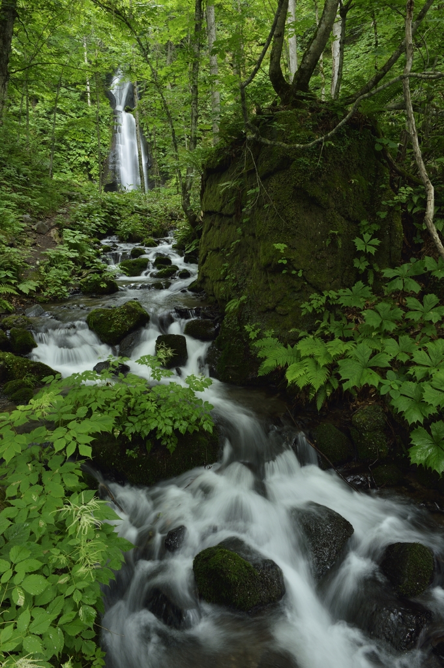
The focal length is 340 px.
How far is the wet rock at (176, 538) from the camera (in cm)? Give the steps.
Edge pixels: (183, 525), (170, 552)
Actual size ≈ 31.6 cm
Size in the image = √((183 − 170)² + (552 − 525)²) = 30 px
Depth = focal length × actual size ÷ size in the image = 340 × 31.6 ÷ 30 = 358.1 cm
